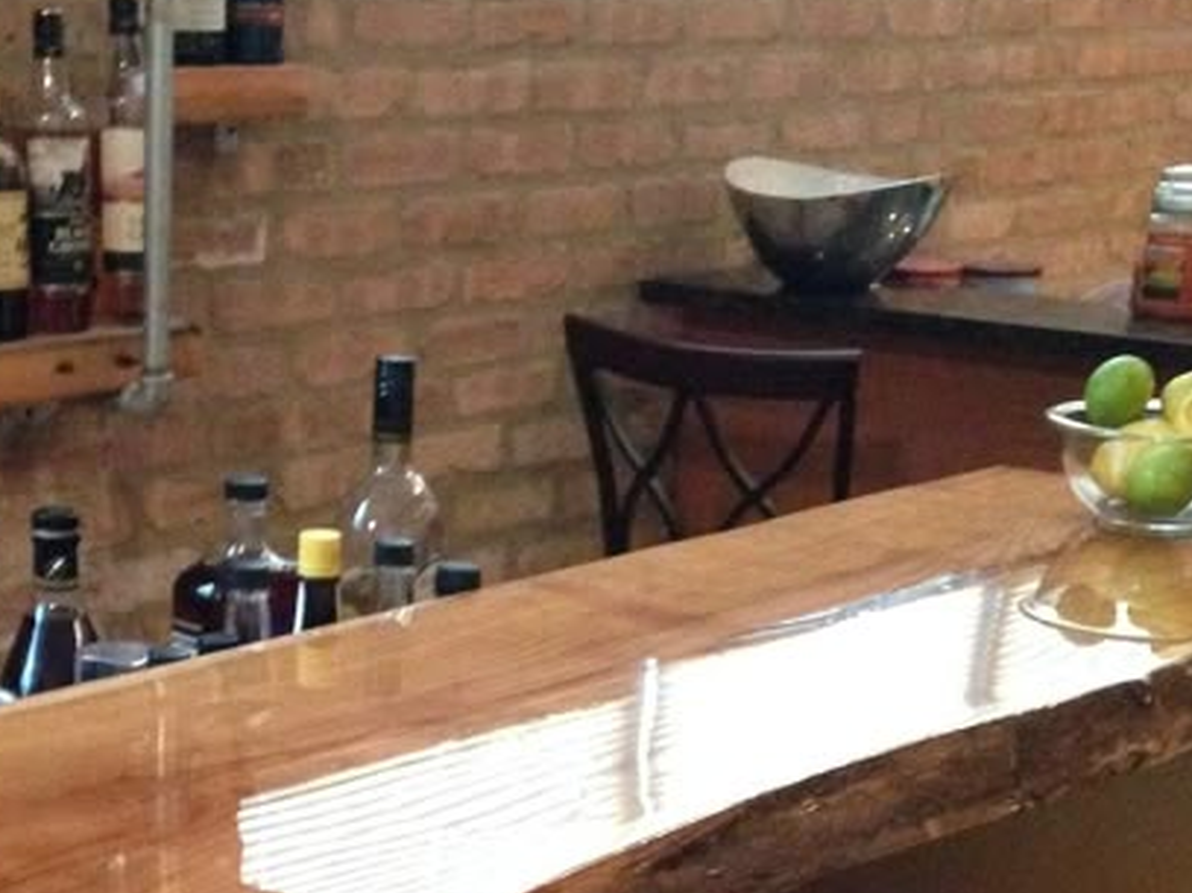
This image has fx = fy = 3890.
Q1. I need to know which is nearer the camera, the glass bowl of fruit at (1164, 446) or the stainless steel bowl at (830, 221). Answer in a sentence.
A1. Looking at the glass bowl of fruit at (1164, 446) and the stainless steel bowl at (830, 221), the camera sits closer to the glass bowl of fruit.

